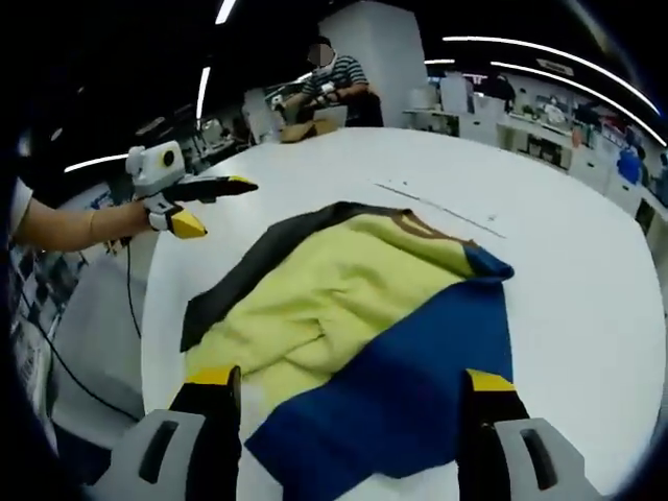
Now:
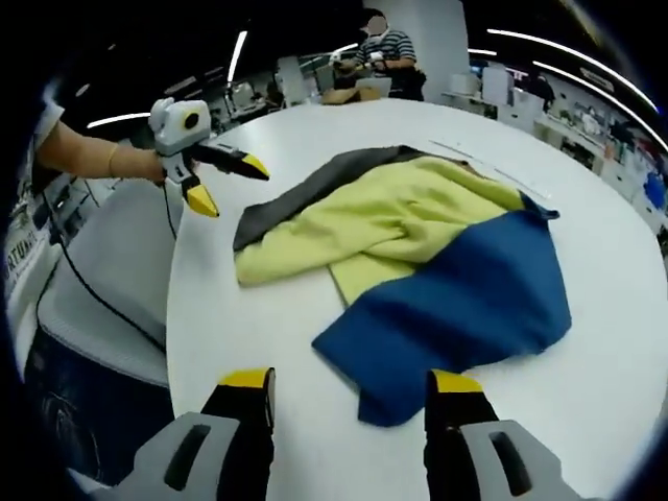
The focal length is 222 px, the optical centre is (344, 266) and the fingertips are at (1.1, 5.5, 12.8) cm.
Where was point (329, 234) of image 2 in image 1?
[252, 338]
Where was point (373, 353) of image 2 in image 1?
[289, 458]
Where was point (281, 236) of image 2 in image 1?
[215, 338]
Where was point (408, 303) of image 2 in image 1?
[317, 418]
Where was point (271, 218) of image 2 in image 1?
[209, 315]
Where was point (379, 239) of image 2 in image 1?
[297, 343]
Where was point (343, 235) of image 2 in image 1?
[264, 340]
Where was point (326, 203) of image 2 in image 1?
[249, 302]
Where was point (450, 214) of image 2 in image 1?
[374, 303]
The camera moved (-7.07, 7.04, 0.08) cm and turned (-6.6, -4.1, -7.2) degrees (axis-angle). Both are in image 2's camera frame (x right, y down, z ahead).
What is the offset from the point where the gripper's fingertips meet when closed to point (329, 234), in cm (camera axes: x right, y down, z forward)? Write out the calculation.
In image 1: (252, 338)
Lens distortion: too large to triangulate
Estimated depth ≈ 21.2 cm
Right of the camera ≈ -1.5 cm
Down from the camera ≈ -3.2 cm
Offset = (right, down, depth) − fingertips = (-1.5, -3.2, 21.2) − (1.1, 5.5, 12.8) = (-2.6, -8.7, 8.4) cm
Between the fingers? no
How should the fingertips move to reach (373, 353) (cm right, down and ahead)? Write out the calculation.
In image 1: (289, 458)
Lens distortion: too large to triangulate
Estimated depth ≈ 13.9 cm
Right of the camera ≈ 1.9 cm
Down from the camera ≈ 5.7 cm
Offset = (right, down, depth) − fingertips = (1.9, 5.7, 13.9) − (1.1, 5.5, 12.8) = (0.8, 0.2, 1.1) cm
Between the fingers? maybe
